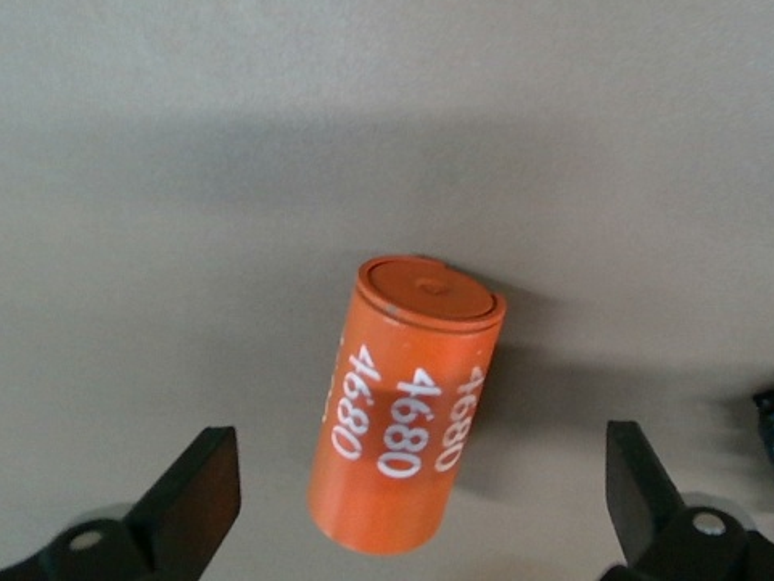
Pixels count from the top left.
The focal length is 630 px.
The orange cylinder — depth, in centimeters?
Roughly 16.7 centimeters from the viewpoint.
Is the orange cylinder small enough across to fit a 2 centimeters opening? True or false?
False.
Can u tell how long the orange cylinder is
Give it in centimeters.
My estimate is 8.7 centimeters.
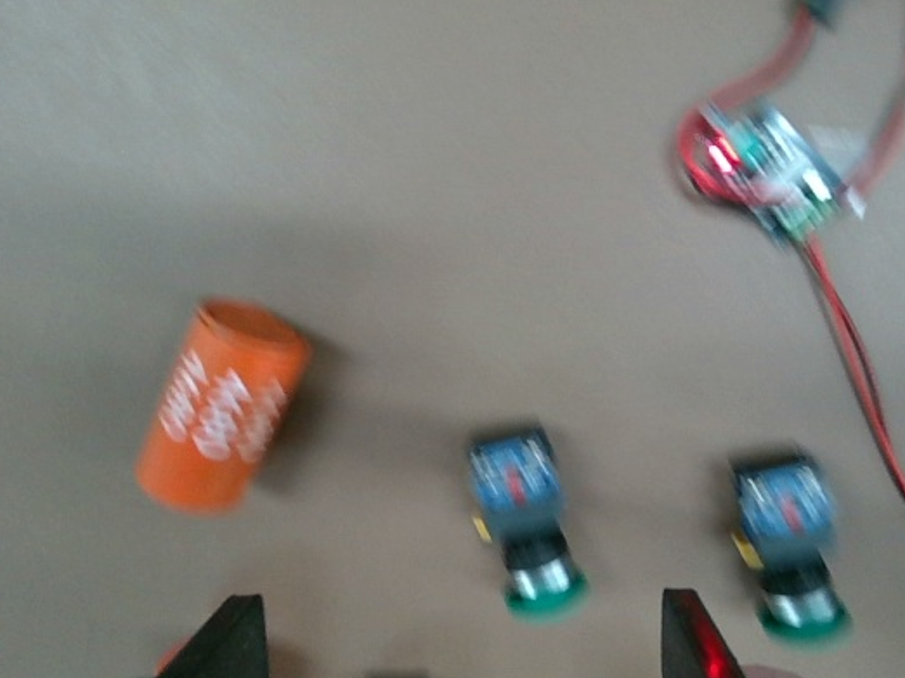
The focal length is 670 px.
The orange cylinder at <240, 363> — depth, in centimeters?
Roughly 26.1 centimeters from the viewpoint.
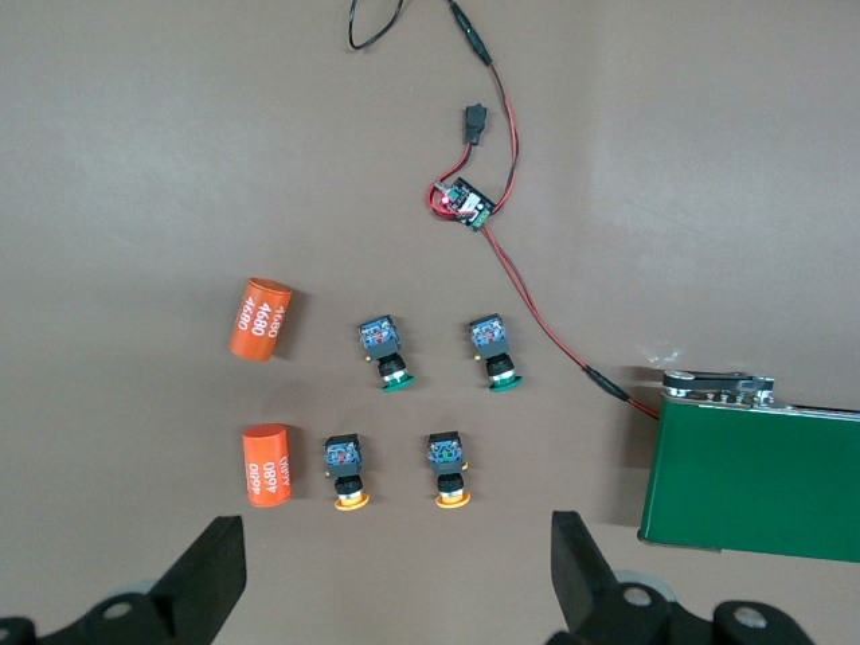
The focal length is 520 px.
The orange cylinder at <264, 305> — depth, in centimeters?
Roughly 53.2 centimeters from the viewpoint.
